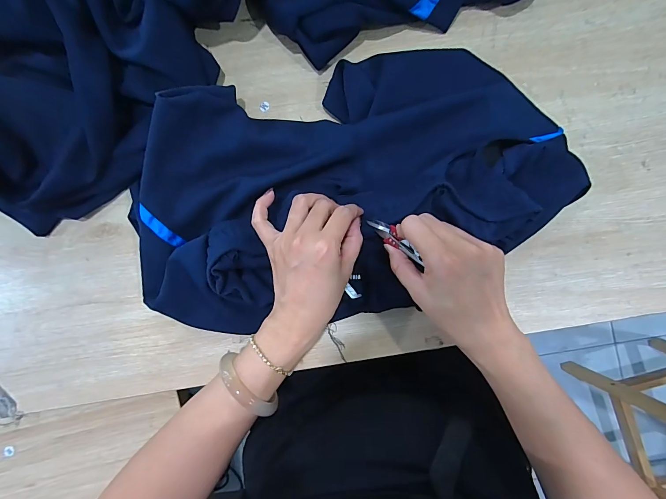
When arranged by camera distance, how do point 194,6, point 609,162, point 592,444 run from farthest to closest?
point 609,162 > point 194,6 > point 592,444

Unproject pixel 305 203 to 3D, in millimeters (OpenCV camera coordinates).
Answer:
(-25, -43, 306)

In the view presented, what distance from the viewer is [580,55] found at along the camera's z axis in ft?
1.192

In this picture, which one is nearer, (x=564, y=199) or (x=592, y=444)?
(x=592, y=444)

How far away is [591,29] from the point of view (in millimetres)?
365

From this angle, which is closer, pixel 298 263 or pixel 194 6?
pixel 298 263

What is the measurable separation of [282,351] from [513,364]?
188 millimetres

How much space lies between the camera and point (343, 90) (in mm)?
355

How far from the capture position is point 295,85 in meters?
0.374

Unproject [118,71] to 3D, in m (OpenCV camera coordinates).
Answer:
(-0.210, -0.175, 0.321)

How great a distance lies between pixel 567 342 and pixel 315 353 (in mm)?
1116

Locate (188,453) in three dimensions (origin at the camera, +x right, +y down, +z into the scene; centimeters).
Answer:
(-11.9, 16.8, 26.8)

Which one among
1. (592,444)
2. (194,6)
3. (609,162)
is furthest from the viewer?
(609,162)

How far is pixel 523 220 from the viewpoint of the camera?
320mm

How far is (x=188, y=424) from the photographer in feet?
0.909

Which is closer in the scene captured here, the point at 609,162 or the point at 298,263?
the point at 298,263

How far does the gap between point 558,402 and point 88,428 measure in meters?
0.518

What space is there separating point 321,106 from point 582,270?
34.4cm

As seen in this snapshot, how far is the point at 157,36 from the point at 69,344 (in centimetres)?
34.3

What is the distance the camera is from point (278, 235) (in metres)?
0.304

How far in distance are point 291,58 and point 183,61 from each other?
0.379 feet

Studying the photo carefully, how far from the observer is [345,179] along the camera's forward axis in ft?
1.179

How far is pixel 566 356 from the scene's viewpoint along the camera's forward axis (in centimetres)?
110.6
